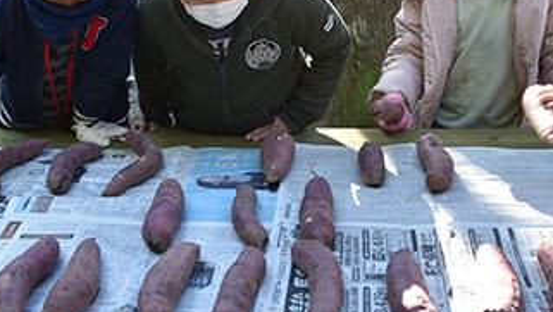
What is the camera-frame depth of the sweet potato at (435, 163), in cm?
239.5
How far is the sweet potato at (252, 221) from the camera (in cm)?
213.1
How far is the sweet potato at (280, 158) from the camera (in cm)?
250.2
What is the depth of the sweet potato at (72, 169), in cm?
251.0
